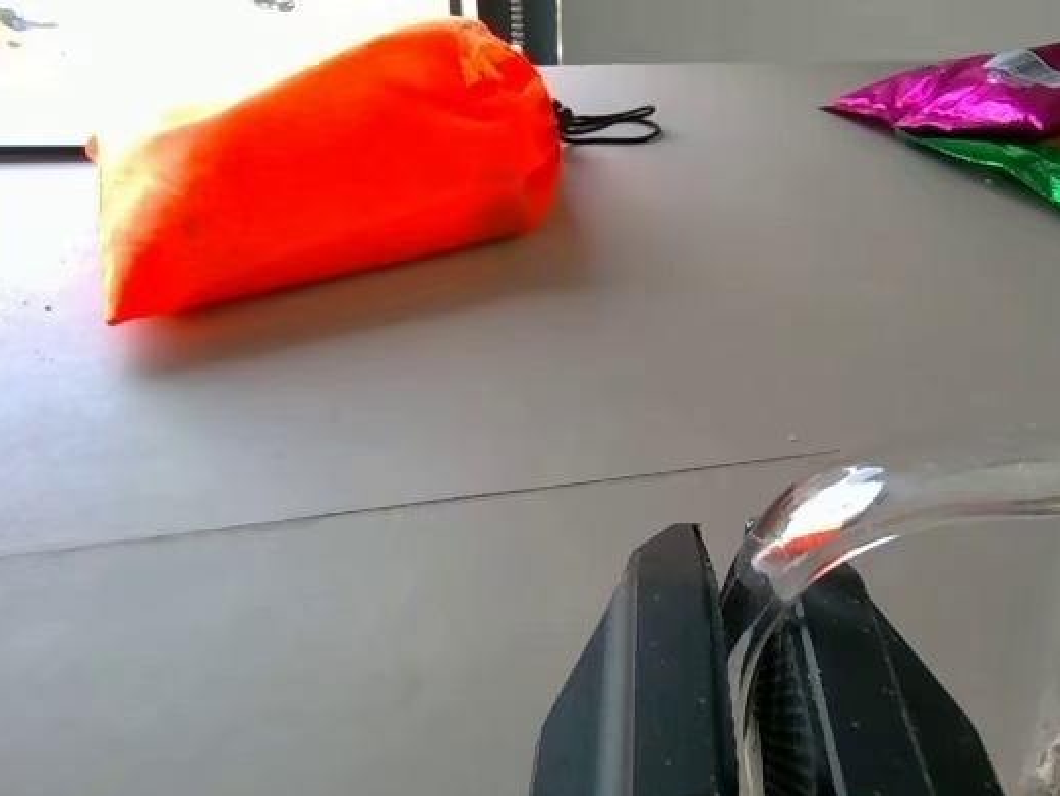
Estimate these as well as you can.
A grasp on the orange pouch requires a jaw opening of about 66 millimeters.
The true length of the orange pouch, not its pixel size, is 158 millimeters.
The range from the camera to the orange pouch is 273 millimeters.
